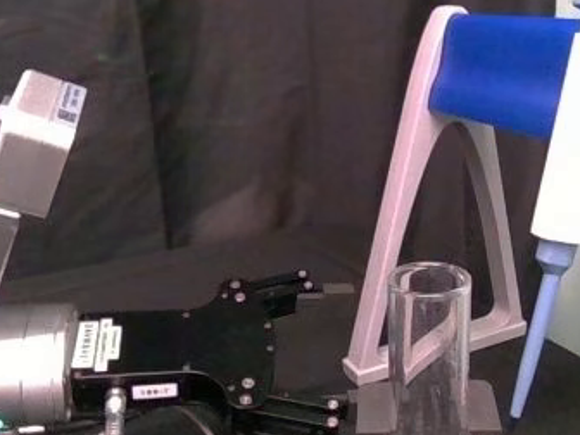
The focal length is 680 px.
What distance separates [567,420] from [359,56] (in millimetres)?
488

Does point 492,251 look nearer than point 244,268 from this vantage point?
Yes

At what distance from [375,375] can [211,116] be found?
37.8cm

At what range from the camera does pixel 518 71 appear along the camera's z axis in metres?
0.392

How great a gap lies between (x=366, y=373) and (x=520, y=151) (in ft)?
1.518

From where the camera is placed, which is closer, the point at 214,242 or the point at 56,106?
the point at 56,106

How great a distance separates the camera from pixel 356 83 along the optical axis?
0.812m

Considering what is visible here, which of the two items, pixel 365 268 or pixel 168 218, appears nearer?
pixel 365 268

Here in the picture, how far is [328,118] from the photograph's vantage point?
82.4 cm

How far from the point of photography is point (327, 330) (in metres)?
0.608

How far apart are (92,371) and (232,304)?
0.079m

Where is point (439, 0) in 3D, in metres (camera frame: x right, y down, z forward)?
(0.181, -0.263, 0.797)

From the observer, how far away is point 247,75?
0.775 m

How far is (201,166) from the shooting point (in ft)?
2.600

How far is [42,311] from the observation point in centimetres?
34.6

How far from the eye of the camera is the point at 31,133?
25.2cm

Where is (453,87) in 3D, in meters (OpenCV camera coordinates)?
(0.111, -0.088, 0.449)
